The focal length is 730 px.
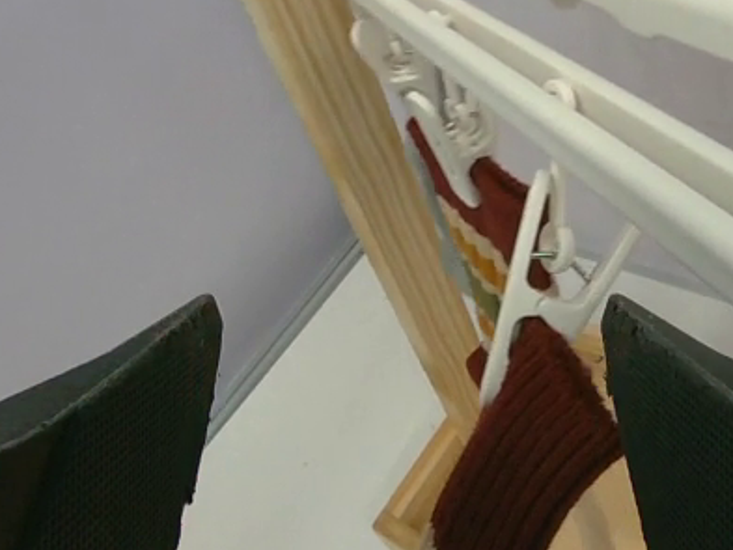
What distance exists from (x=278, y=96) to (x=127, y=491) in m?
0.70

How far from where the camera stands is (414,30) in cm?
21.2

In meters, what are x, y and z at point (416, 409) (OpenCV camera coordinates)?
(0.048, 0.123, 0.687)

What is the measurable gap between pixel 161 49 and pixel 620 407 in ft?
1.99

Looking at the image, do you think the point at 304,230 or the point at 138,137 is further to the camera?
the point at 304,230

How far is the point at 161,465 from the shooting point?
0.389 ft

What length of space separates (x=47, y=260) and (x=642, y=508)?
1.979 ft

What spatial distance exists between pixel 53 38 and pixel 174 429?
0.55 m

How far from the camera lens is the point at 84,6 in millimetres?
587

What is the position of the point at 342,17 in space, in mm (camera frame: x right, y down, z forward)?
(-12, -123, 341)

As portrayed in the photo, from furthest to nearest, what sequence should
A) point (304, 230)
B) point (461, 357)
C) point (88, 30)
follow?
point (304, 230) → point (88, 30) → point (461, 357)

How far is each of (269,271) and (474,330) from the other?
0.36 meters

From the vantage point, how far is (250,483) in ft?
2.29

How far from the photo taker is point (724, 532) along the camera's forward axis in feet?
0.30

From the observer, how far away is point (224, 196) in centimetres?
75.3

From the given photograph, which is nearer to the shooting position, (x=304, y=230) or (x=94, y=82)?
(x=94, y=82)

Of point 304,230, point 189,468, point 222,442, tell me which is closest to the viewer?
point 189,468

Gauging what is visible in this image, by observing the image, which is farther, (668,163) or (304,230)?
(304,230)

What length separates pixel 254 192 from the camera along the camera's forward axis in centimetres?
78.1

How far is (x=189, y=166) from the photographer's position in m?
0.71

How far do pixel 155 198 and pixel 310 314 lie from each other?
0.22 metres

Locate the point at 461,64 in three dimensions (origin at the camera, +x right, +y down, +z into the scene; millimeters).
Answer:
(25, -56, 189)

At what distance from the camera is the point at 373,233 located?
1.356 feet
